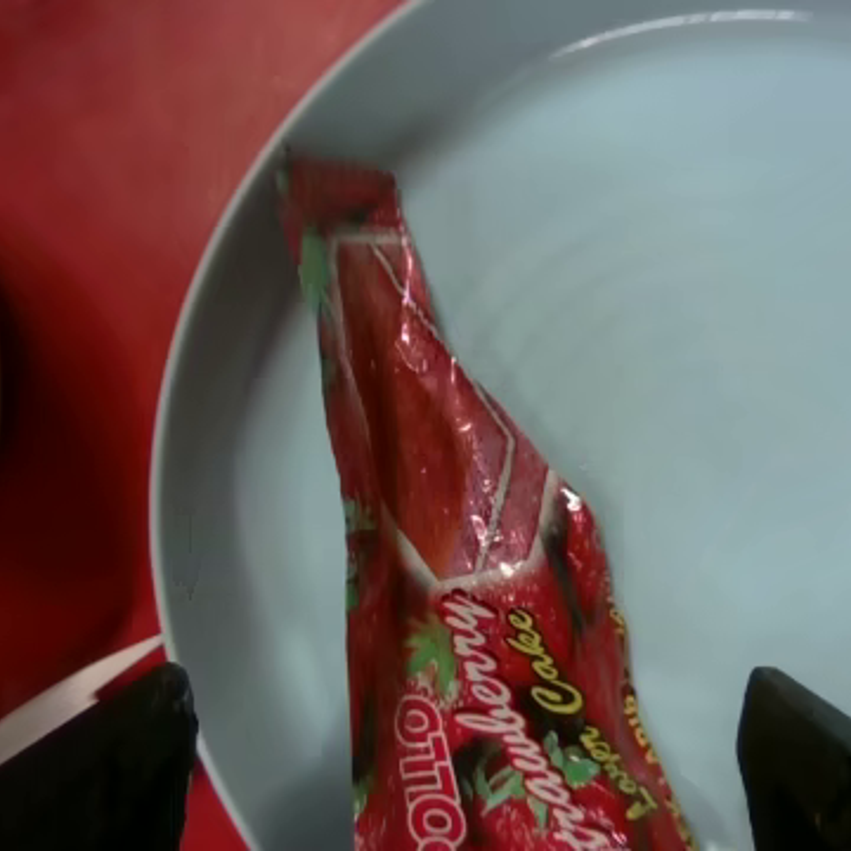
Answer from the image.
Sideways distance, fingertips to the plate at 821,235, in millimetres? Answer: Probably 60 millimetres to the right.
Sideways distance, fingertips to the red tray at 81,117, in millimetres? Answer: Probably 72 millimetres to the left.
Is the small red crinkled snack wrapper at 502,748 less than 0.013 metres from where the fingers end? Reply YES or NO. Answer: NO
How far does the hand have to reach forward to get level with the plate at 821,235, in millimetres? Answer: Estimated 60 millimetres.
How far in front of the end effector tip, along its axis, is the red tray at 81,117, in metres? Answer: 0.080 metres ahead.
